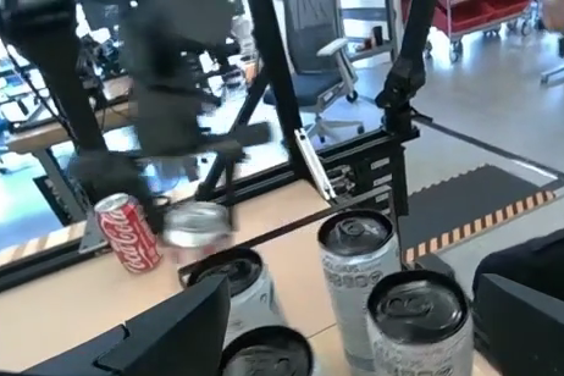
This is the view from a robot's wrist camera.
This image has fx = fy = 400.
the red can end-to-end length:
13.6 centimetres.
lens-to-silver canned beverage at 420,327 distance:
20.0 centimetres.
gripper opening for the red can:
6.2 centimetres.
lens-to-red can distance:
61.0 centimetres.
